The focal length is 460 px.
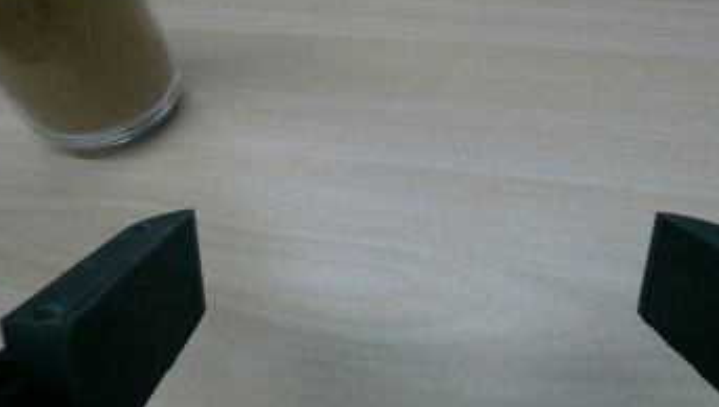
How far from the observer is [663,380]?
8.7 cm

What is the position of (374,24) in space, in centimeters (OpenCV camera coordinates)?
(0.6, -7.0, 17.6)

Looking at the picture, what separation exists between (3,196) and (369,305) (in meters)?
0.11

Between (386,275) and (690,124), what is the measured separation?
0.336ft

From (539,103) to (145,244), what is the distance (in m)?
0.12

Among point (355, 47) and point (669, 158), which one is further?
point (355, 47)

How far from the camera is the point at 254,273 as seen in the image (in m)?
0.11

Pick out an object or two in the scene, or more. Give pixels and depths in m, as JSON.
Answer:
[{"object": "powder jar", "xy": [68, 49], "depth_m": 0.114}]

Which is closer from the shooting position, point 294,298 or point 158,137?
point 294,298

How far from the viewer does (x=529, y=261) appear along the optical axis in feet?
0.35

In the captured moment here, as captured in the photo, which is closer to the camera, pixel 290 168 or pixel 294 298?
pixel 294 298

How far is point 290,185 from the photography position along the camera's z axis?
126 mm

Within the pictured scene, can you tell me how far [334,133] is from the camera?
13.8 centimetres

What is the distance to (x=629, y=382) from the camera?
8.7 centimetres

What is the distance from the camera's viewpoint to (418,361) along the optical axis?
9.3cm

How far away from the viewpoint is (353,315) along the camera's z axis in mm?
101

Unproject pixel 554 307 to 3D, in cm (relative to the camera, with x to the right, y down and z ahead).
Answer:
(4.3, 2.3, 9.8)

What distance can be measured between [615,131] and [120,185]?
0.14 meters
